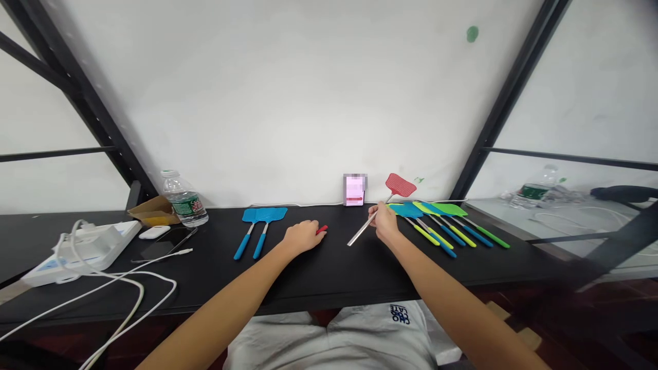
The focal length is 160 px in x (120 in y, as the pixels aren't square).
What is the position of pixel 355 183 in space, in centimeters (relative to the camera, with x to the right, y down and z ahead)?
(8.9, -1.3, 63.2)

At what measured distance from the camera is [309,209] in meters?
0.616

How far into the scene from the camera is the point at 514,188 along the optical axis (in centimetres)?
74.0

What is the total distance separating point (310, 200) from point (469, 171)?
624 millimetres

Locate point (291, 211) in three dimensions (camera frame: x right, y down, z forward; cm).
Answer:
(-15.0, 12.5, 60.6)

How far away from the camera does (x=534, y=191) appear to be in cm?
60.8

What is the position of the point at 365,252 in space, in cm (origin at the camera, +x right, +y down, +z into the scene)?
(8.5, 22.8, 42.4)

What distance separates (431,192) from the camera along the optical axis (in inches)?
27.00

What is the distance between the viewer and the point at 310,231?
0.392 m

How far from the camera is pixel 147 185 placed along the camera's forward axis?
55.7 centimetres

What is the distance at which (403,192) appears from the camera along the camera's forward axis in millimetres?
499

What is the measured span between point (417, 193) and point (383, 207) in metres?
0.354

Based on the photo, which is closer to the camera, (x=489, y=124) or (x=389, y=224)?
(x=389, y=224)

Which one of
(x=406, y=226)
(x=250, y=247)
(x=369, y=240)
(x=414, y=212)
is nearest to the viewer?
(x=250, y=247)

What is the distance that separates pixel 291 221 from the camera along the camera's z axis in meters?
0.544

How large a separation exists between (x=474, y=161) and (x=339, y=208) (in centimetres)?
55.1

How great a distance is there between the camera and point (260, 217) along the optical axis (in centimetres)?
54.6

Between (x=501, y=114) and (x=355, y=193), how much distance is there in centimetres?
57.3

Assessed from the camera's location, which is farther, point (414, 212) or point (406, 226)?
point (414, 212)

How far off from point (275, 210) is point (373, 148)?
459mm

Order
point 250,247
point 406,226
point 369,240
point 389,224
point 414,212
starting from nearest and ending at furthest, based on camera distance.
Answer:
point 389,224 < point 250,247 < point 369,240 < point 406,226 < point 414,212

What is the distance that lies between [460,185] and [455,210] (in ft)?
0.472
